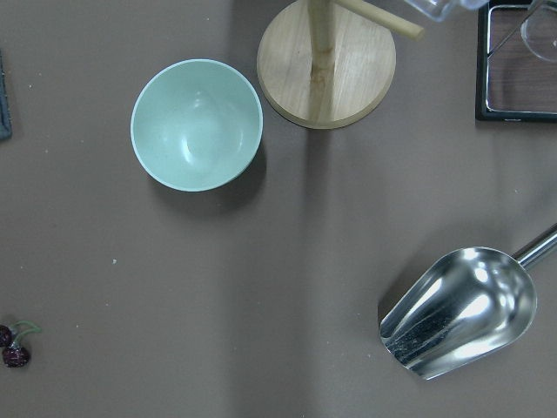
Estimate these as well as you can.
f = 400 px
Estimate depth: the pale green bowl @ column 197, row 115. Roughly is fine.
45 cm

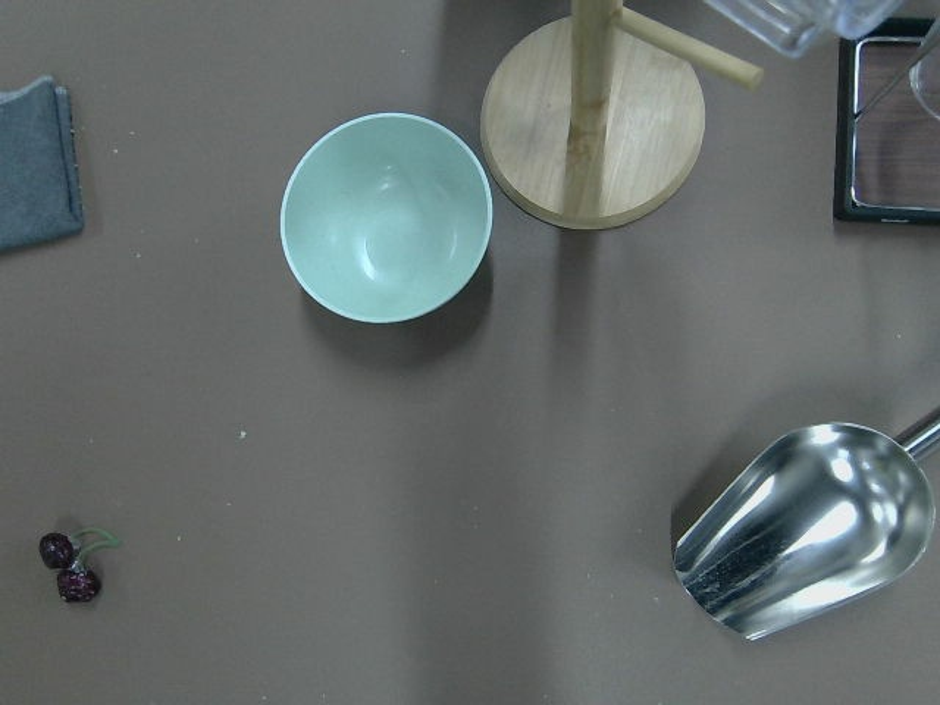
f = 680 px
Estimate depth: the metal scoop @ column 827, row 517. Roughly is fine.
40 cm

